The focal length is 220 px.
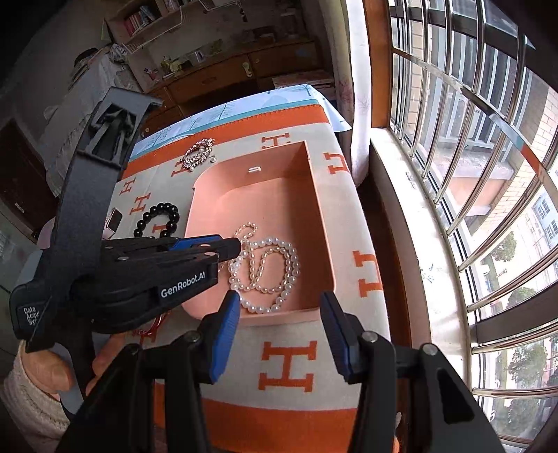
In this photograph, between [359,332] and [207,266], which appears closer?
[359,332]

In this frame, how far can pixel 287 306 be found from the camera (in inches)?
7.17

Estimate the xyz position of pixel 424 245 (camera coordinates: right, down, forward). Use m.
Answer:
(0.421, 0.016, 0.519)

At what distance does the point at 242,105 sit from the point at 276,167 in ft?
1.034

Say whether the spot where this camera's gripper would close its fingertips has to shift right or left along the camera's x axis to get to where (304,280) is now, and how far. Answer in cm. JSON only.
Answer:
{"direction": "right", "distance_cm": 2.2}

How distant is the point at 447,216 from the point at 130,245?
747 mm

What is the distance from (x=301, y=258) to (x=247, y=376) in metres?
0.122

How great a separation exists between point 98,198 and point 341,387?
19.7 cm

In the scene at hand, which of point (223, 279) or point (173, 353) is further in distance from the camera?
point (223, 279)

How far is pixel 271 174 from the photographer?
0.255m

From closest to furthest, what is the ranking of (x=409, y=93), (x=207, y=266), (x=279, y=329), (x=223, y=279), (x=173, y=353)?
1. (x=173, y=353)
2. (x=207, y=266)
3. (x=279, y=329)
4. (x=223, y=279)
5. (x=409, y=93)

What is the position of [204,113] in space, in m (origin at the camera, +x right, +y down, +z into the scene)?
(-0.199, -0.336, 0.470)

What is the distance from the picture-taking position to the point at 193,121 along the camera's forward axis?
461 millimetres

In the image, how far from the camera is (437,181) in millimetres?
570

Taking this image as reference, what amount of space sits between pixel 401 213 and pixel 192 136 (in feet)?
2.108

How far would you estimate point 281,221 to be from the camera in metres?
0.227

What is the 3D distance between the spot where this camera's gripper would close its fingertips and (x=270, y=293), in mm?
63

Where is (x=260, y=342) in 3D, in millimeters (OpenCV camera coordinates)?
(-17, 90, 171)

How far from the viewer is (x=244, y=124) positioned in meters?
0.365

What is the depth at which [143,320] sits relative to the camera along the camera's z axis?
0.072 meters

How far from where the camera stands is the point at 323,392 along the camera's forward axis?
0.137 metres

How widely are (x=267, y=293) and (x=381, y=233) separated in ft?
2.638

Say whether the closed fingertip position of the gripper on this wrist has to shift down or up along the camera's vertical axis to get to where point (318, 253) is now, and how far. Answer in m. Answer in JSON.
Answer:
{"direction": "up", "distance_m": 0.024}

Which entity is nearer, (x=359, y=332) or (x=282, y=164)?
(x=359, y=332)

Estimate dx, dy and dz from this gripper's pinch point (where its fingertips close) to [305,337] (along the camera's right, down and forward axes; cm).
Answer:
(2.0, 4.6, 3.6)

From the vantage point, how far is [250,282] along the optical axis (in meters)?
0.201

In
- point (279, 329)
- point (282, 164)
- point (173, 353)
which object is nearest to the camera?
point (173, 353)
